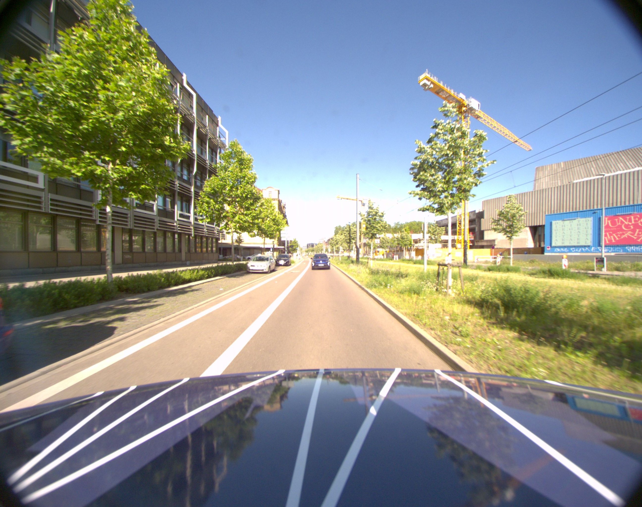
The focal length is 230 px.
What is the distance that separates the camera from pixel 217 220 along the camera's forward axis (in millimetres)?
18018

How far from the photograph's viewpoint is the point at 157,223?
19.6 meters

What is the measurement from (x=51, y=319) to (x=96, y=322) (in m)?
1.09

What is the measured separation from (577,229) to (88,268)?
60.3 m

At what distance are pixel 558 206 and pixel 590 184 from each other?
6.11m

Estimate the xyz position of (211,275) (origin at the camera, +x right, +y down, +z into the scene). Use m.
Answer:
(-6.66, 1.17, 13.51)

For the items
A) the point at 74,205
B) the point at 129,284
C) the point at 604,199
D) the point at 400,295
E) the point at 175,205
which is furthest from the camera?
the point at 604,199

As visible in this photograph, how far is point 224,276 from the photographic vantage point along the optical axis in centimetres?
1561

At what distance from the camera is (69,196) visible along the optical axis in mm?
13961

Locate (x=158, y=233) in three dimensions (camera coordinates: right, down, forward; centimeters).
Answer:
(-1567, -214, 2159)

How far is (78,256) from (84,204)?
343 cm

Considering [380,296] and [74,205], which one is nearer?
[380,296]

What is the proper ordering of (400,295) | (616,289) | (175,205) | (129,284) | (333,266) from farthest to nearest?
(333,266)
(175,205)
(616,289)
(129,284)
(400,295)

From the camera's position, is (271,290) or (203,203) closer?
(271,290)

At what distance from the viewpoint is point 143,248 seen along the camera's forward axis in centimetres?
1955

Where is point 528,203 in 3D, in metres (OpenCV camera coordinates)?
(52.38, -13.28, 57.12)

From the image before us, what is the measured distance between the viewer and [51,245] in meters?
13.3

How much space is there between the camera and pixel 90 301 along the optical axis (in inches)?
250

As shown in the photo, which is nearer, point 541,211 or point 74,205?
point 74,205

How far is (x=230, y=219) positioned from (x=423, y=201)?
15.5 meters

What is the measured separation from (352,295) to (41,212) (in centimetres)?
1668

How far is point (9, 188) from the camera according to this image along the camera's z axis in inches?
419

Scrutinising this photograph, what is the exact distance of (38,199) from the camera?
12.0 meters
